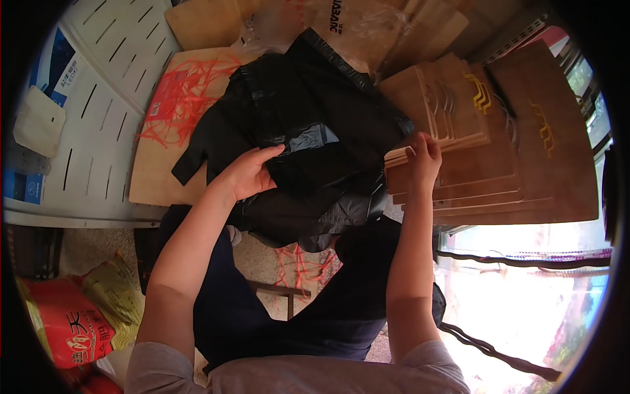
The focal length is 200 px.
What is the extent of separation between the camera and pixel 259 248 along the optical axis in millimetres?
793

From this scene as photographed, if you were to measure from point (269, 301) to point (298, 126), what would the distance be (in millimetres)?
731

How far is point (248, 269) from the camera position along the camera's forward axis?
30.16 inches

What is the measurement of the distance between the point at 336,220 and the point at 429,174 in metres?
0.20

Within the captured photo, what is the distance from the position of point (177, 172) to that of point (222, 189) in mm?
225

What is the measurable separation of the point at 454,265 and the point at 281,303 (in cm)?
79.9

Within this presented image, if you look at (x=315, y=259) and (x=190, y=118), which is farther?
(x=315, y=259)

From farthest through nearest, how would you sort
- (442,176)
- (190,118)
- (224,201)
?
(442,176) → (190,118) → (224,201)

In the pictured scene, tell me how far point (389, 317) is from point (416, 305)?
2.34 inches

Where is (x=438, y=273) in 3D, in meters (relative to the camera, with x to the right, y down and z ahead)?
(0.443, 0.268, 0.560)

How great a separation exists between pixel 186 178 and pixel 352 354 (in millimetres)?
564

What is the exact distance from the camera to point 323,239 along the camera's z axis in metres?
0.38

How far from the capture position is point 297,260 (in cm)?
80.9

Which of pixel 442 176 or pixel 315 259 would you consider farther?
pixel 315 259

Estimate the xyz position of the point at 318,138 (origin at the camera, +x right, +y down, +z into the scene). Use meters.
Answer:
(0.014, -0.111, 0.378)

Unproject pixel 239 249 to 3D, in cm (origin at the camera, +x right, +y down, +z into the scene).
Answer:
(-29.8, 22.1, 78.0)

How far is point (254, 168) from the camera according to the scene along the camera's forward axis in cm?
31.0

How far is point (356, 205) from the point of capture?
38.6 cm

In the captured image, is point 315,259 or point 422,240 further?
point 315,259

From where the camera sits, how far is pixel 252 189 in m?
0.33

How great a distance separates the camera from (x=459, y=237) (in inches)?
37.98

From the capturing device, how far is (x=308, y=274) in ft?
2.67

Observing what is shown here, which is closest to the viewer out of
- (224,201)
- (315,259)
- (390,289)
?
(224,201)
